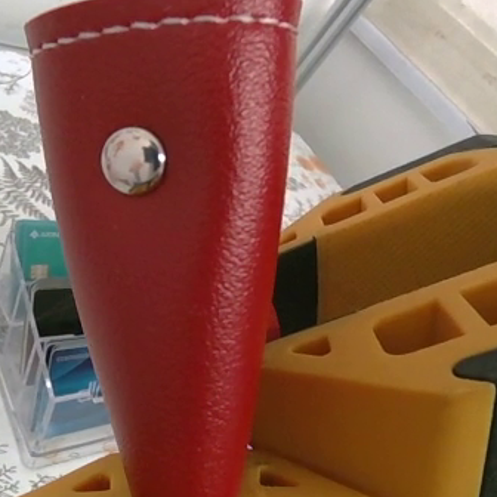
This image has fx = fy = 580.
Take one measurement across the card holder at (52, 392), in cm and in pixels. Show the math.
Real span ≈ 12.9 cm
Edge pixels: (6, 240), (71, 457)
Span in the image = √((71 − 6)² + (457 − 240)²) = 227 px
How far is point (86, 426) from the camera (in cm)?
33.7
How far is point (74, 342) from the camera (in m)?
0.316
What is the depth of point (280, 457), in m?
0.089
